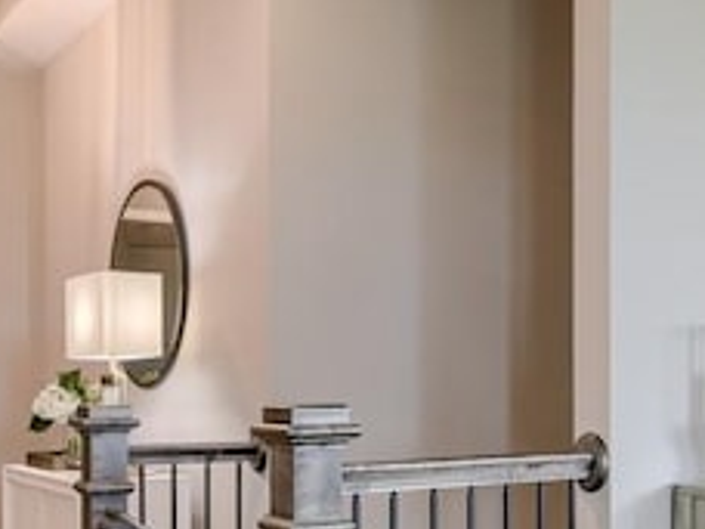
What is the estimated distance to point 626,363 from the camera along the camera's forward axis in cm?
236

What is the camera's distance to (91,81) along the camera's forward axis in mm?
4835

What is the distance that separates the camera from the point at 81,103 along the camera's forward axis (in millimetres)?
4954

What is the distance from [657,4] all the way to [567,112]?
51.1 inches

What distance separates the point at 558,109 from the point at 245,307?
1375 millimetres

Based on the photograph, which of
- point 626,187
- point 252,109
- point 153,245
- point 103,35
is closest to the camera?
point 626,187

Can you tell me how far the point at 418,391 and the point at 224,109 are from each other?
111 centimetres

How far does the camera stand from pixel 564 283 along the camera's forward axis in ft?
12.2

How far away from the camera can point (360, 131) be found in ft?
11.0

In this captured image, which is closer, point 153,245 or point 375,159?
point 375,159

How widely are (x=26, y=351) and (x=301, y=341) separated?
2.71m

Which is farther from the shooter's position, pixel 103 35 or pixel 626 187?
pixel 103 35

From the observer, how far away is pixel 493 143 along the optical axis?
3.62 meters

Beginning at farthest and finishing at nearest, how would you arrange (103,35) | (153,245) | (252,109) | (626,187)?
(103,35) > (153,245) > (252,109) > (626,187)

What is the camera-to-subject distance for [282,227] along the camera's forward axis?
3.17 metres

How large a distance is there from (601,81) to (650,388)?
725 mm

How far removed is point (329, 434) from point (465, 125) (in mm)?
1868

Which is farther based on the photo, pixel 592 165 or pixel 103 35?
pixel 103 35

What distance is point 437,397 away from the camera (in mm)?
3397

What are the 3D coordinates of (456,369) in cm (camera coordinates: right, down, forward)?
(35, 36, 344)

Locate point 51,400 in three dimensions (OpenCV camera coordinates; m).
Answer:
(-1.11, 0.52, 3.95)

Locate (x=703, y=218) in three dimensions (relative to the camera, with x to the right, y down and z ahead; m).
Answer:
(0.88, -0.11, 2.56)

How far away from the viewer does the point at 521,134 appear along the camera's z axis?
368 centimetres
